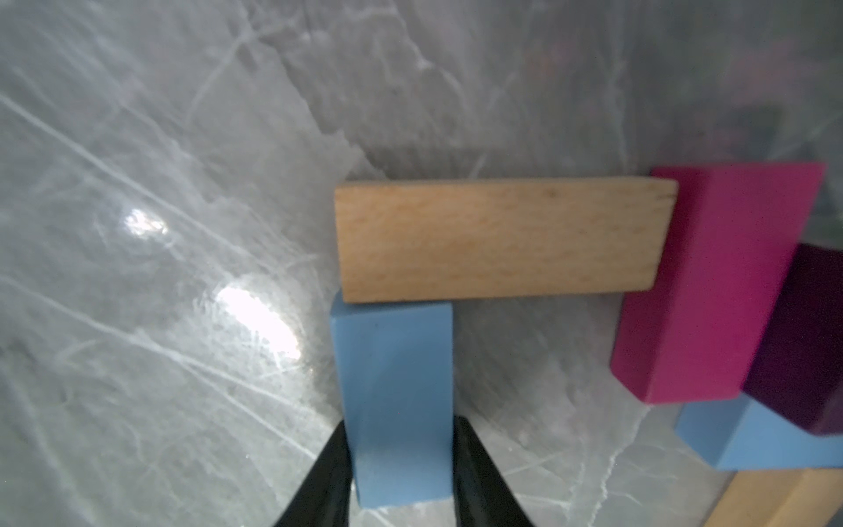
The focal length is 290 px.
Measuring horizontal pixel position from the image's left edge, is the light blue block at [393, 341] farther from that edge than the magenta block at [692, 324]?
Answer: no
To push the light blue block at [393, 341] away from the magenta block at [692, 324], should I put my hand on the right or left side of the light blue block at [393, 341], as seen from the camera?
Answer: right
